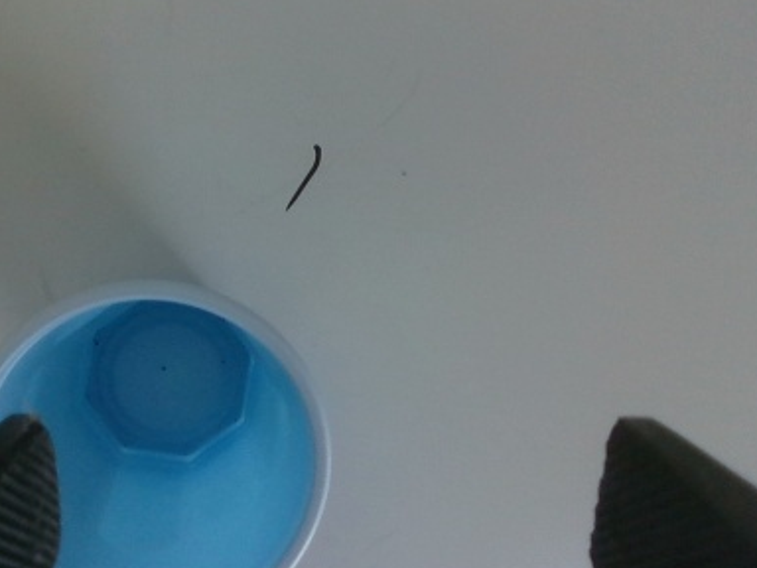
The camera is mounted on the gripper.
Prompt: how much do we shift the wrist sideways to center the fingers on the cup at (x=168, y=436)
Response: 39 mm to the left

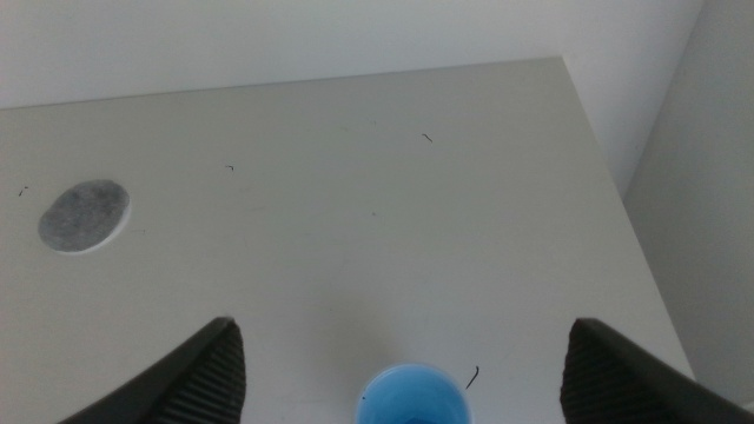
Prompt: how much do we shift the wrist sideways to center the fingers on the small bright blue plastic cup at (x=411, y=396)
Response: 16 mm to the right

